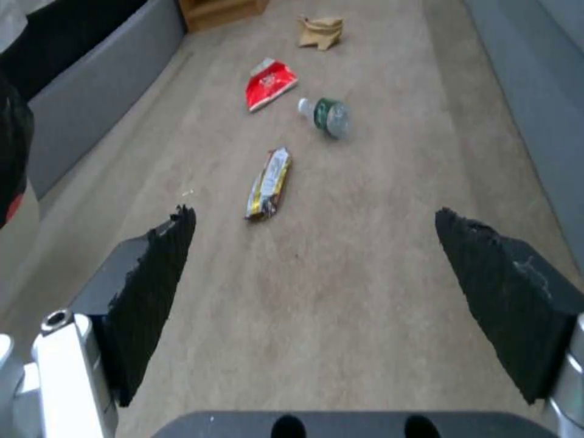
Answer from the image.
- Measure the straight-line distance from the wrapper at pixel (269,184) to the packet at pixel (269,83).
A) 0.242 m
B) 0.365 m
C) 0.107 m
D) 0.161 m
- B
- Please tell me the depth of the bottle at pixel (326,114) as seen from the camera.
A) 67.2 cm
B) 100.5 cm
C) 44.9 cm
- A
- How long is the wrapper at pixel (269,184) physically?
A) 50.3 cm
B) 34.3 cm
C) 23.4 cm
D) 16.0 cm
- D
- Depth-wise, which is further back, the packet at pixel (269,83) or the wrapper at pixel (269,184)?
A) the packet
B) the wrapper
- A
